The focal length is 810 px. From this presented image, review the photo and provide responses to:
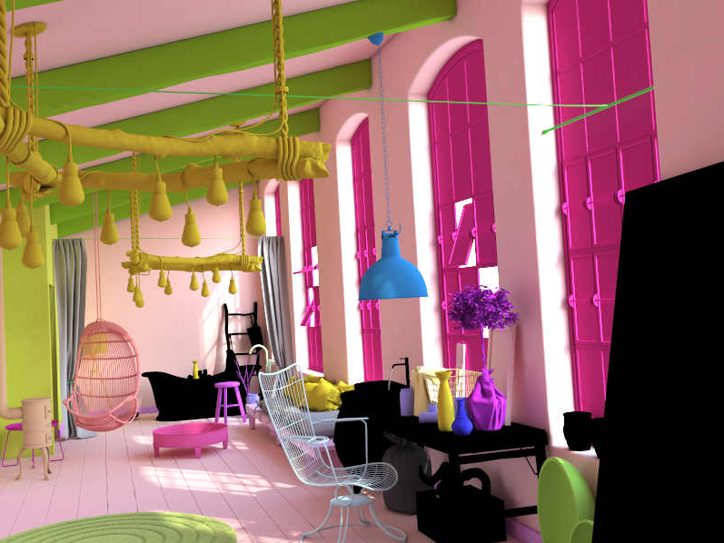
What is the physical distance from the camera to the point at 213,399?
12373 millimetres

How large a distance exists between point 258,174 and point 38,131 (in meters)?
1.07

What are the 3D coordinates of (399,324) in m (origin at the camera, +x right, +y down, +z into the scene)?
(0.35, 0.50, 7.68)

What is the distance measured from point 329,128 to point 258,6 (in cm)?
432

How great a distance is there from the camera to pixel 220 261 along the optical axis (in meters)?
9.11

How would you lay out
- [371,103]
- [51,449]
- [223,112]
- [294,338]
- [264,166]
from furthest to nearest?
1. [294,338]
2. [51,449]
3. [371,103]
4. [223,112]
5. [264,166]

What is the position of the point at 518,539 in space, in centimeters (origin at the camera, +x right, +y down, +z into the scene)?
(107, 183, 559)

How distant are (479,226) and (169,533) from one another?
333 centimetres

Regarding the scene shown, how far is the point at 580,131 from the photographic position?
5093 millimetres

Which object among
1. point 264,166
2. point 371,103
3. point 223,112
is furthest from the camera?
point 371,103

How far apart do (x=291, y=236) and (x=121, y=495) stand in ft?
17.3

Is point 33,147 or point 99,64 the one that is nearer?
point 33,147

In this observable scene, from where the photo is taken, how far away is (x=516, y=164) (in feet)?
17.8

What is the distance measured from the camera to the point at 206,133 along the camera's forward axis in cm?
941

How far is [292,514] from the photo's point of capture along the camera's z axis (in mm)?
6520

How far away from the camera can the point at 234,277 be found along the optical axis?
545 inches

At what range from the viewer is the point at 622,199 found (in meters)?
4.70

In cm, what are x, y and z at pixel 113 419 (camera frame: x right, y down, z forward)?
(-288, 172, 926)

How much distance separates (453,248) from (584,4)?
7.99 ft

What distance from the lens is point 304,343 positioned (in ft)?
38.9

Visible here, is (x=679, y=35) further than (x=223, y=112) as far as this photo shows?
No

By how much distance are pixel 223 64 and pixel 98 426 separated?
209 inches

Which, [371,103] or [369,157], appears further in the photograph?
[369,157]
